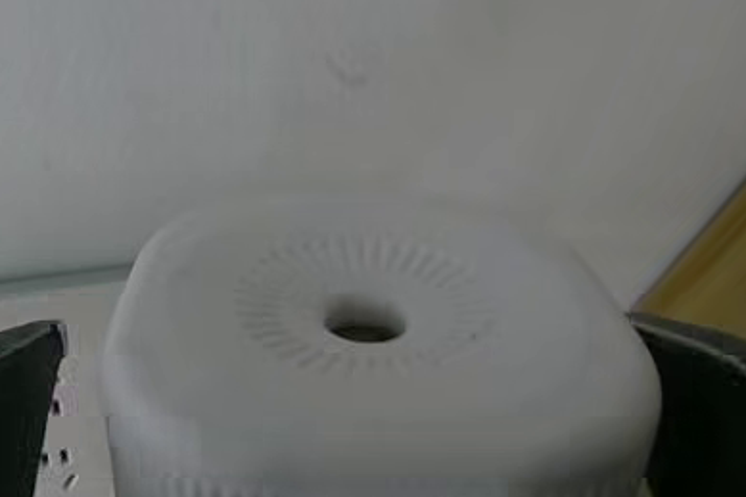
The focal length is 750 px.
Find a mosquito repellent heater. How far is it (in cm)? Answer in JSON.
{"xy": [384, 405], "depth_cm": 6.8}
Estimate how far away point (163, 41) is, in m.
0.184
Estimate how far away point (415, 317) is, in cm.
8.2
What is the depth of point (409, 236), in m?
0.095
